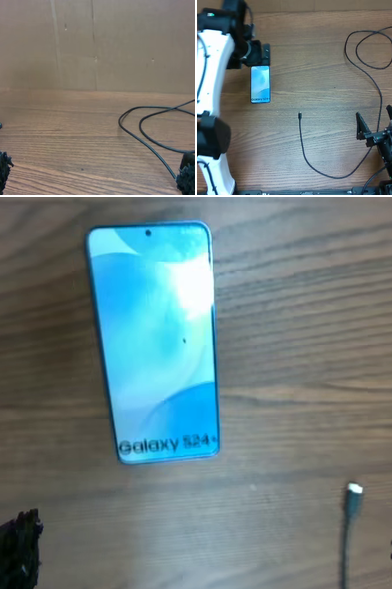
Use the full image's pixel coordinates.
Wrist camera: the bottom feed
remaining stroke from the fingertips to the phone near (153, 343): 17 centimeters.
shift to point the jaws at the phone near (153, 343): 4 centimeters to the left / 0 centimeters up.
